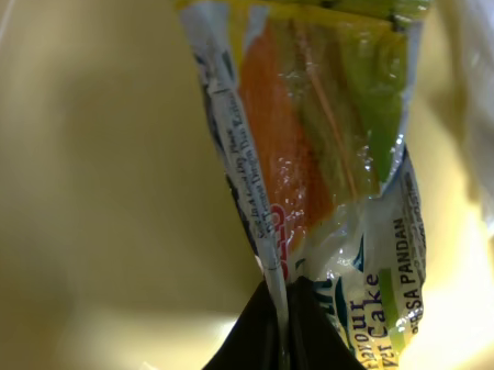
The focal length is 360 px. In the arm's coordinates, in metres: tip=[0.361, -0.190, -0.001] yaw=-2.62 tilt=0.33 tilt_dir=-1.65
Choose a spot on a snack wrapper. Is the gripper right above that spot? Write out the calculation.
Snack wrapper: at (304, 40)
Going straight down, the gripper lands at: (275, 297)
Gap right in the image ≈ 0.005 m
Gap up in the image ≈ 0.065 m
Image right, in the arm's axes = (cos(yaw), sin(yaw)) = (cos(-2.62), sin(-2.62)) = (-0.867, -0.498)
Image up, in the arm's axes = (-sin(yaw), cos(yaw)) = (0.498, -0.867)
Move = gap right × image right + gap up × image up = 0.005 × (-0.867, -0.498) + 0.065 × (0.498, -0.867) = (0.028, -0.059) m
Goal = tip + move = (0.361, -0.190) + (0.028, -0.059) = (0.389, -0.249) m
Length of the move = √(0.028² + (-0.059)²) = 0.065 m
Lined up (within 0.02 m)? 0.065 ≥ 0.02, so no
